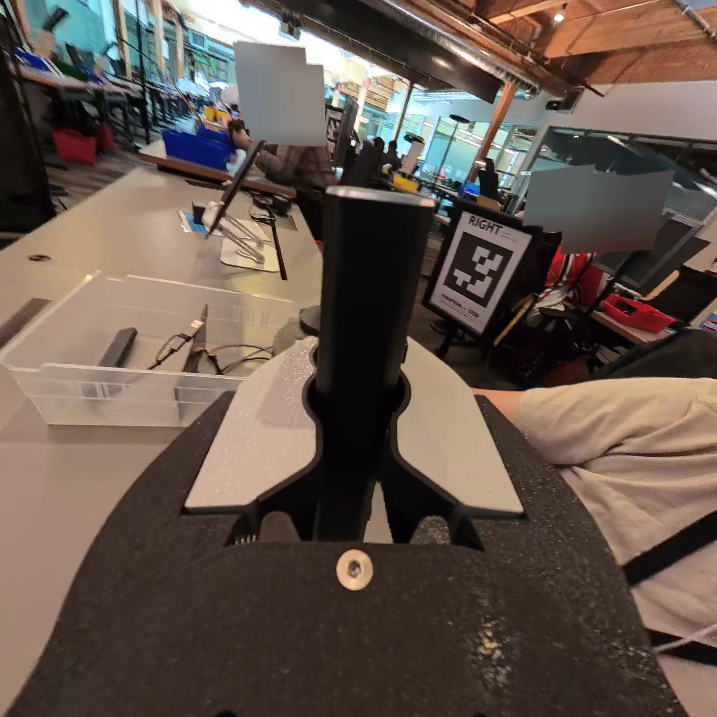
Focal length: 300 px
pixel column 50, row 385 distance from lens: 30 centimeters
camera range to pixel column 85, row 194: 270 centimeters
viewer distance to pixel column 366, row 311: 7 centimeters
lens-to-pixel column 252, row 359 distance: 52 centimeters
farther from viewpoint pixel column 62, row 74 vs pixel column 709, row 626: pixel column 62, row 74
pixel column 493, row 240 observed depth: 74 centimeters
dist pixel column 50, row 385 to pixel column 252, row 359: 26 centimeters
